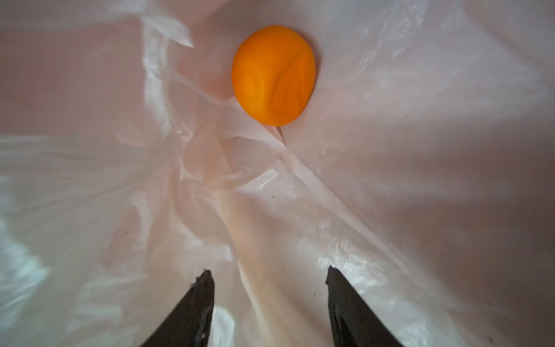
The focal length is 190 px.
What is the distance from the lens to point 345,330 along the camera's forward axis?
3.05 inches

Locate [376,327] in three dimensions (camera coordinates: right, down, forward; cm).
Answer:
(3.3, 4.6, 6.0)

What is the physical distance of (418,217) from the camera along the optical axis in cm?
12.4

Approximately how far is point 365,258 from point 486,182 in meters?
0.080

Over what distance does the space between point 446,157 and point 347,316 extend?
108mm

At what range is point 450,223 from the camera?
11.4cm

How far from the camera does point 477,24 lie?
112 millimetres

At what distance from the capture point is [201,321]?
0.255 ft

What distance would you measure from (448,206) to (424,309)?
0.059 metres

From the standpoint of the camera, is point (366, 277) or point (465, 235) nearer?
point (465, 235)

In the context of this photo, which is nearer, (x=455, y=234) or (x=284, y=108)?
(x=455, y=234)

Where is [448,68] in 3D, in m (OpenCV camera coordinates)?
(0.108, -0.057, 0.118)

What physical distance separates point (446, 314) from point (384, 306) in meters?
0.032

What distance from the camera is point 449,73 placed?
0.387ft

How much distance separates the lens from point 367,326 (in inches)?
2.39

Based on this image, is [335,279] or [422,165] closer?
[335,279]

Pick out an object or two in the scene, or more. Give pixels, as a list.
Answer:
- bag (421, 150)
- orange (274, 75)

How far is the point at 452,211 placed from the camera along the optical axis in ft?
0.374
